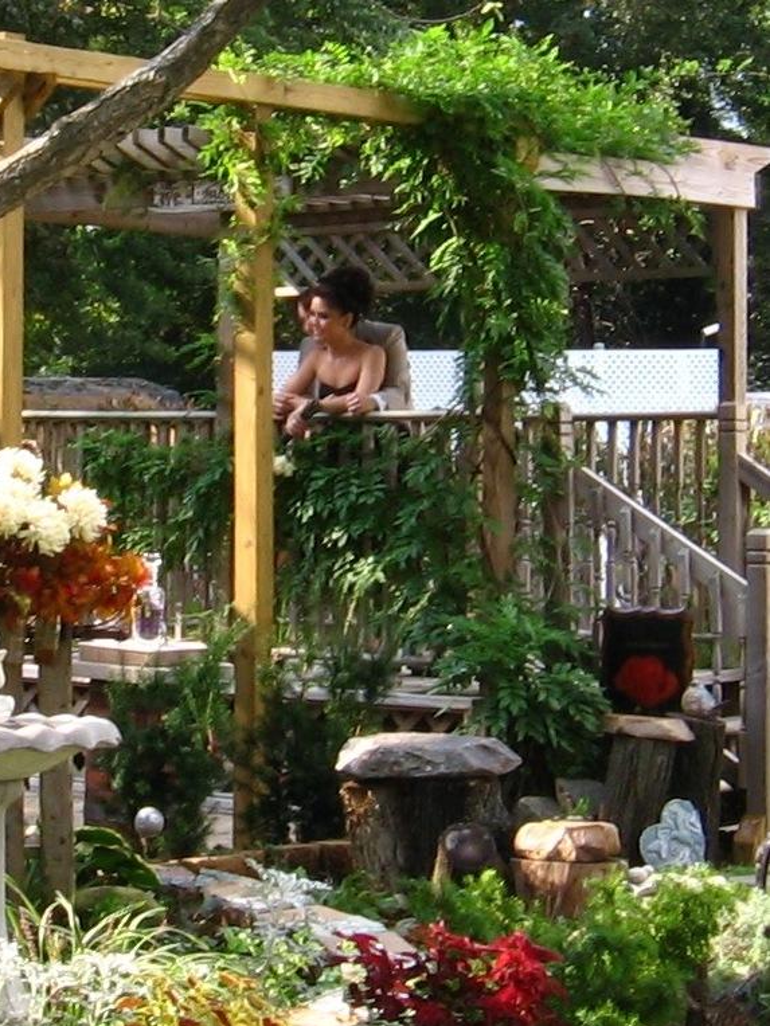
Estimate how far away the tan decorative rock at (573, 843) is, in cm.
1431.9
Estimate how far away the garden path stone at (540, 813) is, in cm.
1617.1
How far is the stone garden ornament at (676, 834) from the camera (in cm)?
1641.4
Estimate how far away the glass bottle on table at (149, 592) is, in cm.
1928.0
